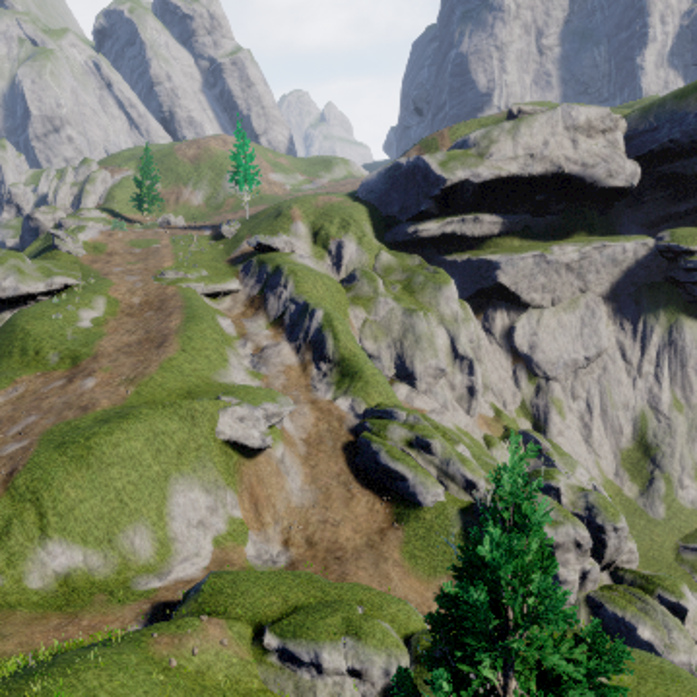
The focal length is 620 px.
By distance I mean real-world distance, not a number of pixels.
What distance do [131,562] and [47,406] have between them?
12412 millimetres

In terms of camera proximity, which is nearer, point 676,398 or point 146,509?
point 146,509

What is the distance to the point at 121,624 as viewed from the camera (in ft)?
81.3

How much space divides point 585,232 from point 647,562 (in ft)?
110

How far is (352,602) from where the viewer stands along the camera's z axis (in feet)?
75.3

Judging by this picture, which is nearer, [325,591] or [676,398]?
[325,591]

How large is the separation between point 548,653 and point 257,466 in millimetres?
27708

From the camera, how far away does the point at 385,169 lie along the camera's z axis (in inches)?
2897

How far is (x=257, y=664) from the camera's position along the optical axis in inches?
835

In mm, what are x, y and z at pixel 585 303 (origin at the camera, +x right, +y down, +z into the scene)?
(23232, -3989, 67926)

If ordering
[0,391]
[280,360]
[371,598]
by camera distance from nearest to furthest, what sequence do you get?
1. [371,598]
2. [0,391]
3. [280,360]

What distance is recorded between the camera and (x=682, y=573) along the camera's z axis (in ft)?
186

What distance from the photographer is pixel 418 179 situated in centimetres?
6866

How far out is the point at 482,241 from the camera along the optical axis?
2782 inches

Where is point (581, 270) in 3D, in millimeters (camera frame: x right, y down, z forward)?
(22598, -7230, 67629)

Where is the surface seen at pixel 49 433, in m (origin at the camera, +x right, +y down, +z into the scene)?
(-16.67, 4.73, 32.24)

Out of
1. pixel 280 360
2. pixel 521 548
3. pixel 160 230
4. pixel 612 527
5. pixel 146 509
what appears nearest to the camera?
pixel 521 548

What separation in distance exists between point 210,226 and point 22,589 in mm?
54877

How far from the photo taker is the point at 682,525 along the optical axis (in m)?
60.5

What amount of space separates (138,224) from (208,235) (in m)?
10.7

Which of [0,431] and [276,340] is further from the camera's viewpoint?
[276,340]

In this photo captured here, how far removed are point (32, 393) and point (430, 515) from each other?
26276mm

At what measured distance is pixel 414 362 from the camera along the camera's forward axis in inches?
2236
